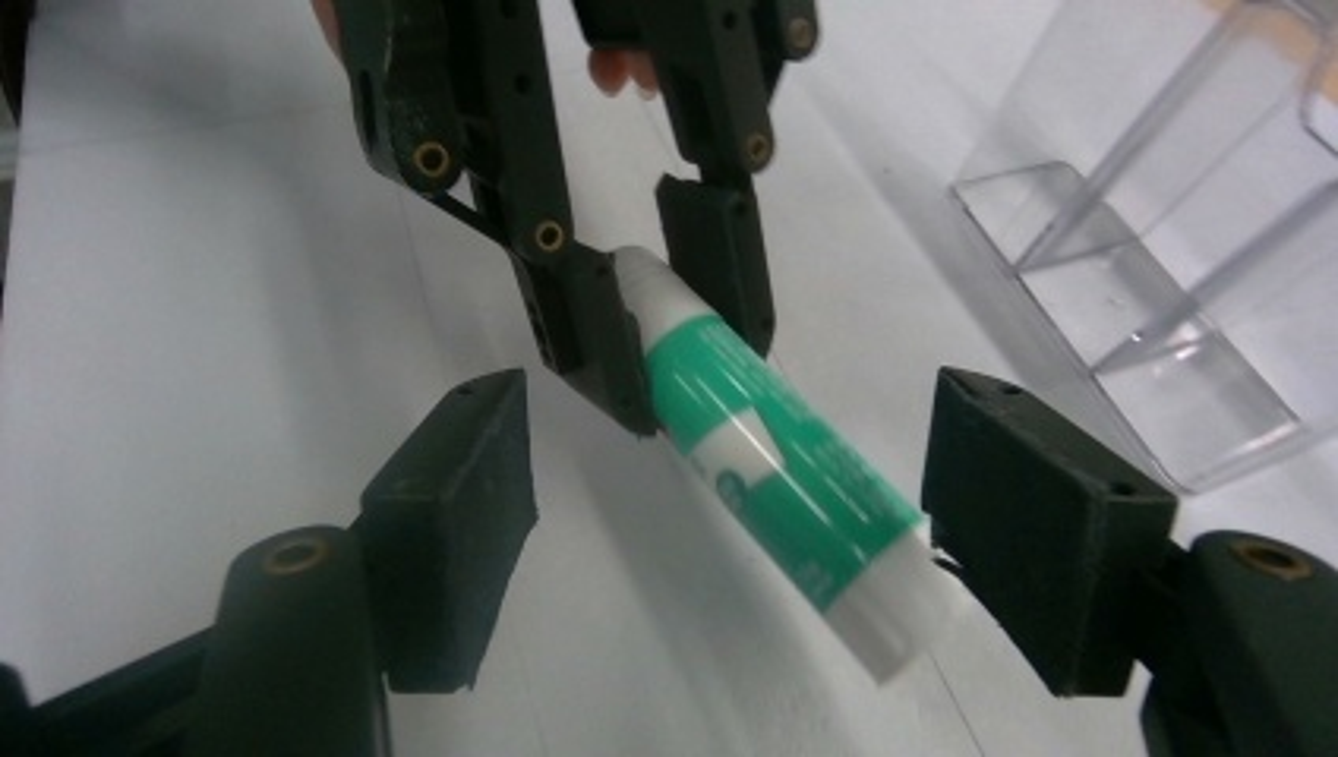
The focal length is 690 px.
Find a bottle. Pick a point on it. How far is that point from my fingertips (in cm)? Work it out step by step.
Where the fingertips would meet: at (722, 417), depth: about 11.2 cm
Bottle: at (799, 490), depth: about 11.6 cm
Forward = object depth - fingertip depth = 11.6 - 11.2 = 0.4 cm
Right of the fingertips: about 1.3 cm
Down from the fingertips: about 1.2 cm
Straight-line distance = sqrt(forward^2 + right^2 + down^2) = sqrt(0.4^2 + 1.3^2 + 1.2^2) = 1.8 cm
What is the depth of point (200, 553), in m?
0.158
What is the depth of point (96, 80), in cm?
22.7
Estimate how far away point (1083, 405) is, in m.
0.207
